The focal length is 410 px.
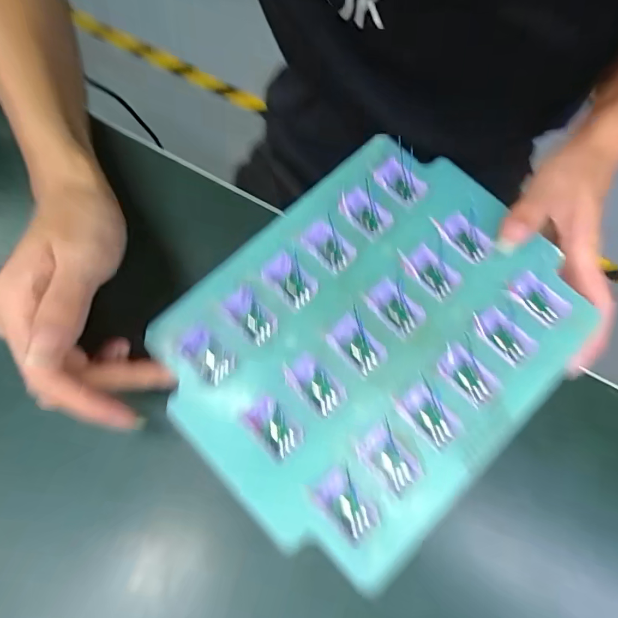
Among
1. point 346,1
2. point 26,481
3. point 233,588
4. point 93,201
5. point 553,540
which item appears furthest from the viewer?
point 553,540

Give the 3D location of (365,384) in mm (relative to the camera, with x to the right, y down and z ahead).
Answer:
(31, 41, 217)

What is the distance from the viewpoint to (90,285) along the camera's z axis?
0.20 m

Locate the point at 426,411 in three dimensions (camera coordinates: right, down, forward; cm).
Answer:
(6.7, 5.8, 22.3)

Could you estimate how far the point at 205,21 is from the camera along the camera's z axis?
0.88 meters

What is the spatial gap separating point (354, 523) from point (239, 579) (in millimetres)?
379

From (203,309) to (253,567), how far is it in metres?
0.42

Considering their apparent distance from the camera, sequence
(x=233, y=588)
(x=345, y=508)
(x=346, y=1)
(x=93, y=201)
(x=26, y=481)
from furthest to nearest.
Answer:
(x=233, y=588), (x=26, y=481), (x=346, y=1), (x=93, y=201), (x=345, y=508)

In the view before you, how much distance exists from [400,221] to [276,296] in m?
0.09

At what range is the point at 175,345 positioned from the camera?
0.23 meters

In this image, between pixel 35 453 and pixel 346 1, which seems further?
pixel 35 453

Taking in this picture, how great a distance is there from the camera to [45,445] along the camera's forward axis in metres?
0.35

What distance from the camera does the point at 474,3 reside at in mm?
338

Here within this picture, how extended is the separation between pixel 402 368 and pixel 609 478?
62.1cm

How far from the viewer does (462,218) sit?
25.2 centimetres

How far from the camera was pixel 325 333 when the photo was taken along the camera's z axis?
0.757 feet

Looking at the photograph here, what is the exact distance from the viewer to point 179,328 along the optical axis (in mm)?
236

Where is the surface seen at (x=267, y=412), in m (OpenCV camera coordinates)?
(-0.023, 0.058, 0.224)

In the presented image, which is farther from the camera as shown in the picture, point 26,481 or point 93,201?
point 26,481

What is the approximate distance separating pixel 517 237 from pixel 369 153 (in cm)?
10.6

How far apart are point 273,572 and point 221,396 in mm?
412

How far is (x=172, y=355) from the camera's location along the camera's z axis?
230 mm

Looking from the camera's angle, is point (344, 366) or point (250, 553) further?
point (250, 553)
